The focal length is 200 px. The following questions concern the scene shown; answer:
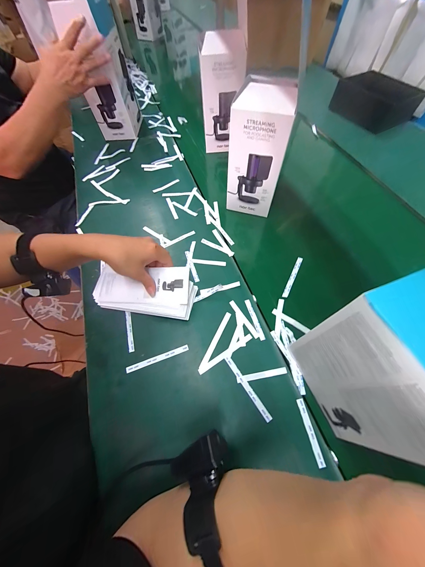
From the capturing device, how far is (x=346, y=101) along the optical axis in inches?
32.51

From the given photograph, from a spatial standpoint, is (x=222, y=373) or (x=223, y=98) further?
(x=223, y=98)

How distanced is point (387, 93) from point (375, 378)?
1.120 meters

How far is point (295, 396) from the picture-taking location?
34.6 cm

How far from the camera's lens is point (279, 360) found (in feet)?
1.217

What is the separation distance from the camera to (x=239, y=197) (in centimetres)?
52.9

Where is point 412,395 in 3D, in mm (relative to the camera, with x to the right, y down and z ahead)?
(167, 94, 172)

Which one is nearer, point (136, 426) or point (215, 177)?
point (136, 426)

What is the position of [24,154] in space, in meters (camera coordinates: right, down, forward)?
(-0.548, -0.375, 0.597)

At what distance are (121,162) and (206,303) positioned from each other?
58.7 cm

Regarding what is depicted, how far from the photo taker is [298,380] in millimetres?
361

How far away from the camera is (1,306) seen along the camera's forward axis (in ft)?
4.195

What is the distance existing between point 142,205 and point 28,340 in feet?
3.927

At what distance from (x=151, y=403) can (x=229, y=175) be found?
0.503m

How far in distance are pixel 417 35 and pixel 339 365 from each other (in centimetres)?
147.6

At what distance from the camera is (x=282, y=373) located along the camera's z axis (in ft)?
1.181

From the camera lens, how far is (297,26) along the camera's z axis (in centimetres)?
81.9

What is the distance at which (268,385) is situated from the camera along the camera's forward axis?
0.357 metres

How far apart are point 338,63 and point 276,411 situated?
185.6 cm

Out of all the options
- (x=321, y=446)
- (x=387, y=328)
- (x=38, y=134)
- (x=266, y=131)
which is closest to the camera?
(x=387, y=328)

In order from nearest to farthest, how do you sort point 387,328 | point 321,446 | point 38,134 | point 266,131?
point 387,328 < point 321,446 < point 266,131 < point 38,134

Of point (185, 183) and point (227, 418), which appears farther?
point (185, 183)

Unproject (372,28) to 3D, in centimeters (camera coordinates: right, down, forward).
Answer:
(79.2, -126.6, 101.6)
